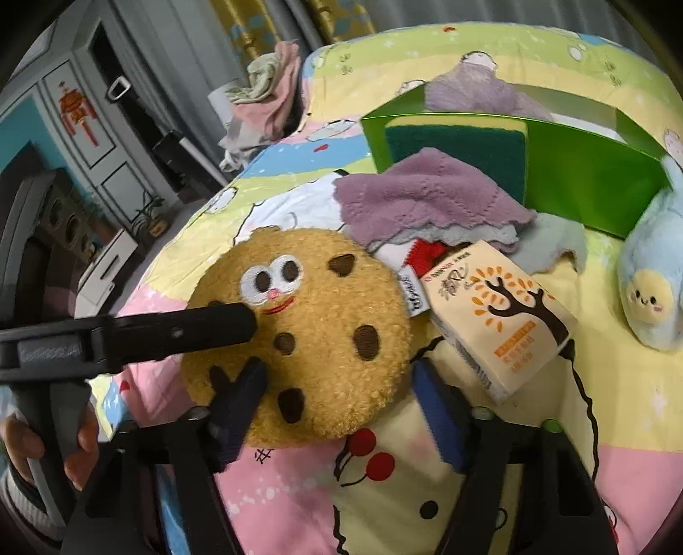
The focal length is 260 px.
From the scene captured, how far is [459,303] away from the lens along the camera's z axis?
4.41 inches

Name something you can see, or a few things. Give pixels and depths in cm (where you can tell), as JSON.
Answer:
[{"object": "purple cloth", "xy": [427, 200], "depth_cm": 13.7}, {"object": "green-yellow sponge", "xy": [452, 144], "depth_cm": 12.9}, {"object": "blue plush", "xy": [649, 281]}, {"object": "green box", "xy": [588, 170]}, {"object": "cream tissue pack", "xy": [499, 316], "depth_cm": 10.0}, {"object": "brown cookie plush", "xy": [316, 333], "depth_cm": 11.8}]

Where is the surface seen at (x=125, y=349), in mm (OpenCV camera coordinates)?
(-74, 19, 68)

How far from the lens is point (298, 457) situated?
0.107 metres

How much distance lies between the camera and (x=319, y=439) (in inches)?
3.88

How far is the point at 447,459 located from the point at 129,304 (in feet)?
1.365

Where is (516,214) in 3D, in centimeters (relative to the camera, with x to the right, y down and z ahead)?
(10.2, -4.5, 12.2)

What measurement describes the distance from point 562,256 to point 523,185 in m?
0.052

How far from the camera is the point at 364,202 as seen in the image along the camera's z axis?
150 mm

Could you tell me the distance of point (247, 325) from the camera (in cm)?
11.5

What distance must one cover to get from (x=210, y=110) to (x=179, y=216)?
1165mm

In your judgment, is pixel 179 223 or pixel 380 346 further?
pixel 179 223

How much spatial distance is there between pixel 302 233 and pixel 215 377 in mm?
91

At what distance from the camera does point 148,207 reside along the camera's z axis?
174.3 centimetres

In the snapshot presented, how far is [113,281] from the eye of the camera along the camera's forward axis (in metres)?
1.484

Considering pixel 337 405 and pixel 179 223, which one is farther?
pixel 179 223

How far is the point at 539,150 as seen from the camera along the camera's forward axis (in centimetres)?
11.2

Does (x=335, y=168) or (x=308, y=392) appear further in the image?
(x=335, y=168)
